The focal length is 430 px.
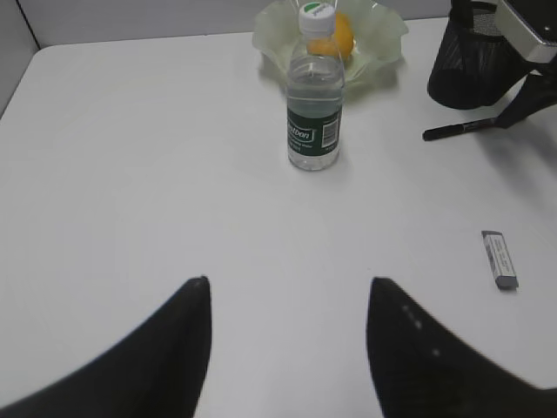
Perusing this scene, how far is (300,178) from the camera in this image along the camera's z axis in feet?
1.542

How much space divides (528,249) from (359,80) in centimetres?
28.2

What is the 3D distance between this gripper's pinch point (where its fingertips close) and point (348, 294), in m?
0.269

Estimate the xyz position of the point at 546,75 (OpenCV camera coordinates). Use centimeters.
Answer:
(24.6, -11.0, 39.7)

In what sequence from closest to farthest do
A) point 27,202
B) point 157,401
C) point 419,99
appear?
point 157,401, point 27,202, point 419,99

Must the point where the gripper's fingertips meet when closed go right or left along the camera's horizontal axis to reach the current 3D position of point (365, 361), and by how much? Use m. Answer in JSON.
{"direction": "right", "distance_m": 0.066}

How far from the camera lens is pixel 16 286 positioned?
0.388 meters

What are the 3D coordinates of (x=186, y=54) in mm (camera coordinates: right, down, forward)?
(-137, -208, 641)

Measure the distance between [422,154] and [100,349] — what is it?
0.381 m

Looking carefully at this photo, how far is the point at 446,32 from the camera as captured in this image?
1.682 ft

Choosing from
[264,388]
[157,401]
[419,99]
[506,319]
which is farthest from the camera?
[419,99]

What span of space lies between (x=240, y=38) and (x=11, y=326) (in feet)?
1.619

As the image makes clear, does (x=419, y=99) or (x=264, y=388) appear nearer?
(x=264, y=388)

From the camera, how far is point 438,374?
73 mm

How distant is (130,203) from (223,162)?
0.110 m

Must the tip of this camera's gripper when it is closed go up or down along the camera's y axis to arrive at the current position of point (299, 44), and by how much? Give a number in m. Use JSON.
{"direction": "up", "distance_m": 0.175}

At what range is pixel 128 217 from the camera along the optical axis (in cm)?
43.9

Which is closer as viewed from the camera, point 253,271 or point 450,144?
point 253,271

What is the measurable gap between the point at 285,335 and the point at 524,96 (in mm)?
320

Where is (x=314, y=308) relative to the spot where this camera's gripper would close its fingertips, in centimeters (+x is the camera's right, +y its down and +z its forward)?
(2.8, 6.3, 24.9)

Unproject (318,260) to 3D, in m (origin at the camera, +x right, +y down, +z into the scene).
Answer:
(0.038, 0.062, 0.400)

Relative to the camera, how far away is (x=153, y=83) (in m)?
0.594

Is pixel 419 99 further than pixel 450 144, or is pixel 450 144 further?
pixel 419 99

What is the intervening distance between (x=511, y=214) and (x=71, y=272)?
1.404ft

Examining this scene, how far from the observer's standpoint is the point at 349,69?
0.600 meters

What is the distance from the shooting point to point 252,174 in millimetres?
476

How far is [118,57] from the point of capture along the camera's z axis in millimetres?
637
